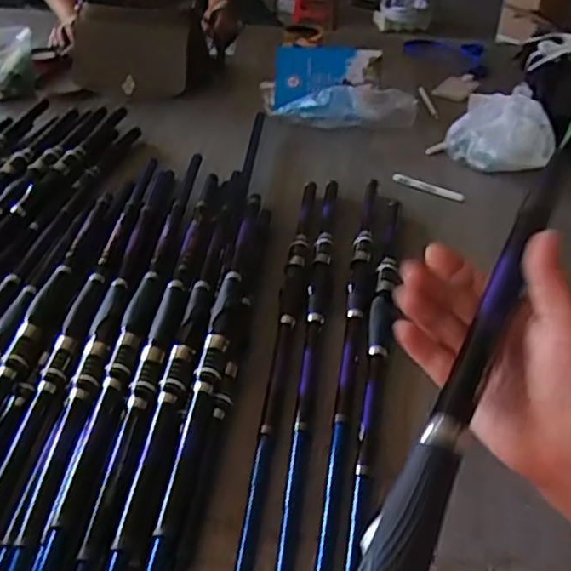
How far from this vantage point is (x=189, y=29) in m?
1.31

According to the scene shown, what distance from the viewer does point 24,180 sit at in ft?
3.12

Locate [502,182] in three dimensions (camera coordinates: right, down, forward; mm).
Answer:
(372, -176, 1111)

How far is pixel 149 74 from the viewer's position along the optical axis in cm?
133.3

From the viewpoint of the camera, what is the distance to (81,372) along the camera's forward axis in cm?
64.6

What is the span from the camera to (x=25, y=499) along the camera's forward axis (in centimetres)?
55.2

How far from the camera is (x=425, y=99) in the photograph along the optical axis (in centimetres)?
135.9

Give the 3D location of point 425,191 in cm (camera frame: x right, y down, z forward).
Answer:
(23.3, -15.5, 107.6)

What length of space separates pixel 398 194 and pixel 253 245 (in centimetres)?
35.9

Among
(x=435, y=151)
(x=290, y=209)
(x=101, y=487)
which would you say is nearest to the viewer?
(x=101, y=487)

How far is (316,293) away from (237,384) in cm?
19.4

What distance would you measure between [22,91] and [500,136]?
0.93 metres

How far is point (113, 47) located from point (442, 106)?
0.70 m

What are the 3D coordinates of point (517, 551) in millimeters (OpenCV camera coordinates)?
(204, 234, 560)

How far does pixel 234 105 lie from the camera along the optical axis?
4.053 ft

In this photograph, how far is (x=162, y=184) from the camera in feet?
3.21

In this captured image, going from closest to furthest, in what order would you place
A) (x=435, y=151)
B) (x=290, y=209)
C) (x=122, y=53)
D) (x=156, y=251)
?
(x=156, y=251) → (x=290, y=209) → (x=435, y=151) → (x=122, y=53)

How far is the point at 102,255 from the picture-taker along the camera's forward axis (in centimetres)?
81.6

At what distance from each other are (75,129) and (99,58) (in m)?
0.23

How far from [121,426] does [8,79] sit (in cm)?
94.0

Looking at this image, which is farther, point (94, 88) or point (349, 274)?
point (94, 88)

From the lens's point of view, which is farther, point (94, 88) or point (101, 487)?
point (94, 88)
